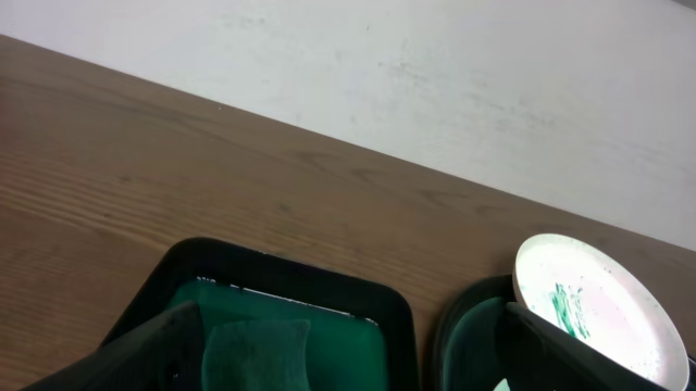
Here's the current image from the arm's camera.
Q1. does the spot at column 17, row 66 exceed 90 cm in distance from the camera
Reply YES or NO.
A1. NO.

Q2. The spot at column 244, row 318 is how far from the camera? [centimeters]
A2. About 26.7 cm.

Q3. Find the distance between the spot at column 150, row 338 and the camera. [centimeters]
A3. Close to 7.1 cm.

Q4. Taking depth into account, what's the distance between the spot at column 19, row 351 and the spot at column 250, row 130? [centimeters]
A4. Around 38.6 cm, point to point.

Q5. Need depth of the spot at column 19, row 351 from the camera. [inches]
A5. I'd estimate 8.2 in.

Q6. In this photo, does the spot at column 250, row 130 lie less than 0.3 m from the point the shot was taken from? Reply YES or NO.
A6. NO.

